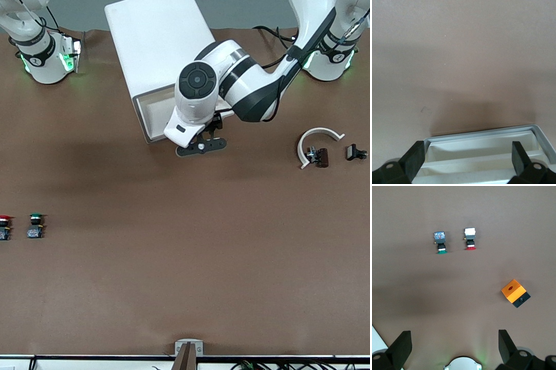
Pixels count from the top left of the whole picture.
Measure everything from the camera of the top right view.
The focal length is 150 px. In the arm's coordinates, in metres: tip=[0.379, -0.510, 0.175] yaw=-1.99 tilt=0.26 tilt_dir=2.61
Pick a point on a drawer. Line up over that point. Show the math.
Drawer: pixel (545, 141)
Spot straight below the gripper: (475, 94)
Error right in the image: about 0.143 m
Error up in the image: about -0.081 m
Image right, in the arm's axes = (cos(yaw), sin(yaw)) = (cos(-1.99), sin(-1.99)) = (-0.407, -0.913)
Image up, in the arm's axes = (-sin(yaw), cos(yaw)) = (0.913, -0.407)
Move = error right * image right + error up * image up = 0.143 * (-0.407, -0.913) + (-0.081) * (0.913, -0.407) = (-0.132, -0.098) m
New position = tip + move = (0.379, -0.510) + (-0.132, -0.098) = (0.247, -0.608) m
Distance to move = sqrt((-0.132)^2 + (-0.098)^2) = 0.164 m
Lined up to begin with (within 0.02 m)? 0.164 >= 0.02, so no
